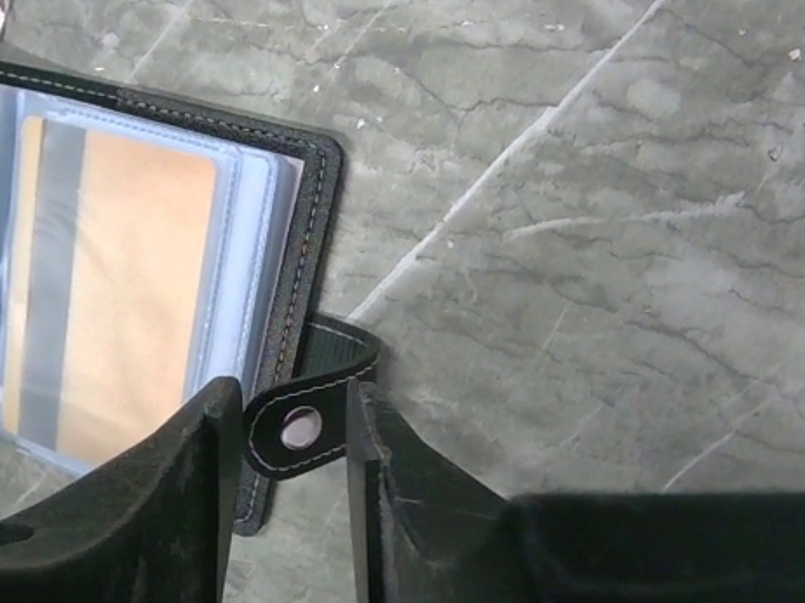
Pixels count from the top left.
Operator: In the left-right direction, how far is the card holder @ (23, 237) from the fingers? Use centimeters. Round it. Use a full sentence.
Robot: The side offset from the fingertips to the card holder @ (23, 237) works out to 7 centimeters left.
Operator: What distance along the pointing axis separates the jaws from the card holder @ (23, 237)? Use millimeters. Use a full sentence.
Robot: The axial distance from the jaws to the card holder @ (23, 237) is 53 millimeters.
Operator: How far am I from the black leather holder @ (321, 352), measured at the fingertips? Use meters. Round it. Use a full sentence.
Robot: The distance from the fingertips to the black leather holder @ (321, 352) is 0.03 meters.
